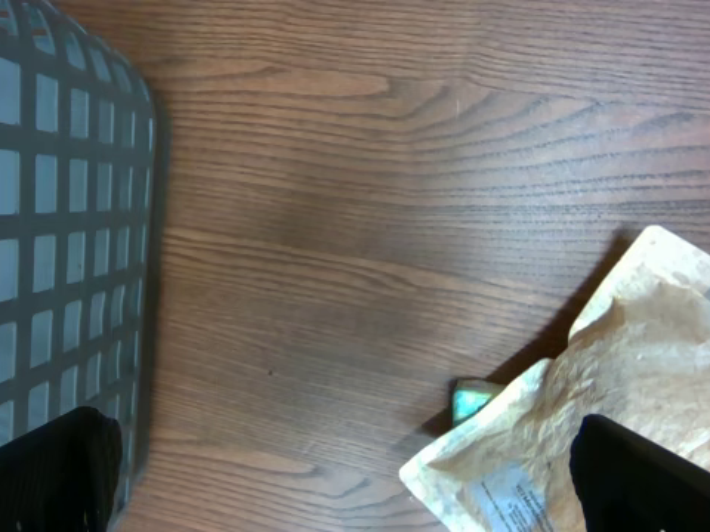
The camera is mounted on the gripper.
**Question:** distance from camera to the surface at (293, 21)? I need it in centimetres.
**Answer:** Roughly 32.4 centimetres from the viewpoint.

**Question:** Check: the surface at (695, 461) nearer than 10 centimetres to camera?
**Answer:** no

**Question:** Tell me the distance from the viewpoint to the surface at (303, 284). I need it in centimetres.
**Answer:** I'd say 34.4 centimetres.

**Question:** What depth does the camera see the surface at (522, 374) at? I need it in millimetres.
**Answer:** Maybe 297 millimetres.

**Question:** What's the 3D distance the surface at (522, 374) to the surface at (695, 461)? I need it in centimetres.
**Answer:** It comes to 9.8 centimetres.

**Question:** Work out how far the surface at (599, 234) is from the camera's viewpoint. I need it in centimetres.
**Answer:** About 31.1 centimetres.

